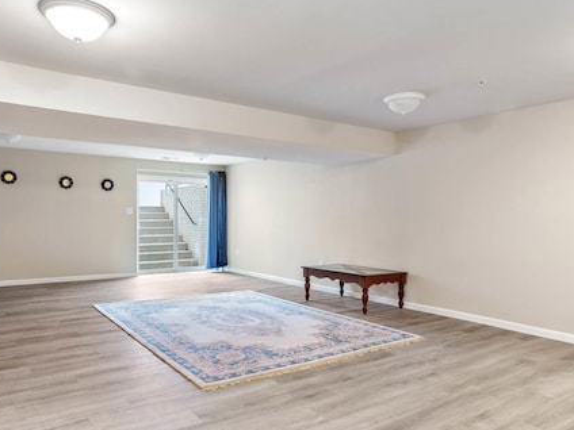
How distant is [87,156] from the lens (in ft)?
25.1

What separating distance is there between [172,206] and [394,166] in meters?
5.50

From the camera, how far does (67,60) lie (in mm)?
3076

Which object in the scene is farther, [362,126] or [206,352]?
[362,126]

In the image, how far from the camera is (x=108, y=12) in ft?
7.71

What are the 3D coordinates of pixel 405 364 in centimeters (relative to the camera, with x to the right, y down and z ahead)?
(91, 115, 344)

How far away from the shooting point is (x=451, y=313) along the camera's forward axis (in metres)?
5.14

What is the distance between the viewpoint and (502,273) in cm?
471

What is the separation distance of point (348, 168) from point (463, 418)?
14.2ft

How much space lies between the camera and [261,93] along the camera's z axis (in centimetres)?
398

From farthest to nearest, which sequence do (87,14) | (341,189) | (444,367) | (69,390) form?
(341,189) > (444,367) > (69,390) > (87,14)

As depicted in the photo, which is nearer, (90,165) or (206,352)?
(206,352)

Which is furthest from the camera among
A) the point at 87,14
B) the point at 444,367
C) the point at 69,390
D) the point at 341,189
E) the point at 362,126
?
the point at 341,189

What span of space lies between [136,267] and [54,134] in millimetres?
4394

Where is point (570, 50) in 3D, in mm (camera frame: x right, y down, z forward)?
(1910, -1114, 3047)

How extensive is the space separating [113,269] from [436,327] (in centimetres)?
584

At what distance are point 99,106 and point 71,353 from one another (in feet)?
6.77

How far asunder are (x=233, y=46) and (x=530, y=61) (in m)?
2.14

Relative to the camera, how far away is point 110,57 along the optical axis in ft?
9.96

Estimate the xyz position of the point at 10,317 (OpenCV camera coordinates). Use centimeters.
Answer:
(-309, 114, 470)

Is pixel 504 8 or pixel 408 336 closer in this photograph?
pixel 504 8

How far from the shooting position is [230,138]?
459 centimetres

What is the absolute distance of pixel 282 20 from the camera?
2520mm
